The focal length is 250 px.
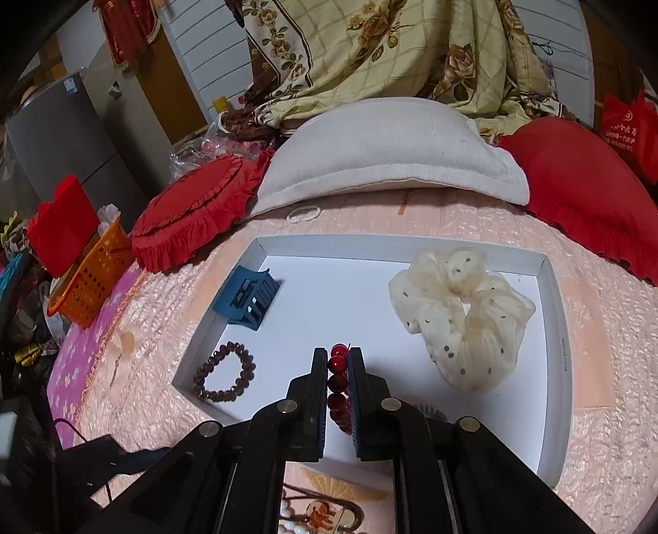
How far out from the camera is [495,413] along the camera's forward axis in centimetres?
14.7

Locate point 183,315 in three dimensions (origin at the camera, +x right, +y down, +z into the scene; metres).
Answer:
(-0.200, 0.031, 0.300)

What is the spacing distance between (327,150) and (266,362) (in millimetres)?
281

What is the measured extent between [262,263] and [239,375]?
0.505 feet

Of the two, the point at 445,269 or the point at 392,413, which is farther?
the point at 445,269

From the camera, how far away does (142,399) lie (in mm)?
241

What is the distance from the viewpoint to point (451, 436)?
64mm

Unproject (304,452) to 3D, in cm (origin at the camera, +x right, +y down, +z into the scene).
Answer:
(-0.8, 4.8, 6.5)

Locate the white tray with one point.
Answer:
(553, 329)

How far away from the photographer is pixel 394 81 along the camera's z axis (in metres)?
0.48

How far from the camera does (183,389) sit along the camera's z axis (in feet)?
0.71

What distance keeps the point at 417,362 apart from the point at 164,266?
411 mm

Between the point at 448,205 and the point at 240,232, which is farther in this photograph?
the point at 240,232

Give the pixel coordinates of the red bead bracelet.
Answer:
[338,384]

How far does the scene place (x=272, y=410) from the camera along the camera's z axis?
76 millimetres

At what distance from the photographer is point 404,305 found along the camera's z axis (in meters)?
0.20

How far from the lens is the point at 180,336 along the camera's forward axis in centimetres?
28.5

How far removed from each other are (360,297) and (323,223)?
0.468 feet

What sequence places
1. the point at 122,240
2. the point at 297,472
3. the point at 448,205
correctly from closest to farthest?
1. the point at 297,472
2. the point at 448,205
3. the point at 122,240
